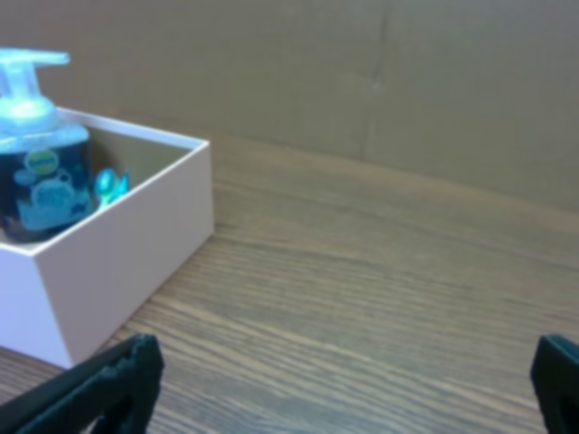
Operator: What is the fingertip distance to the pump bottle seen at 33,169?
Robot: 0.362m
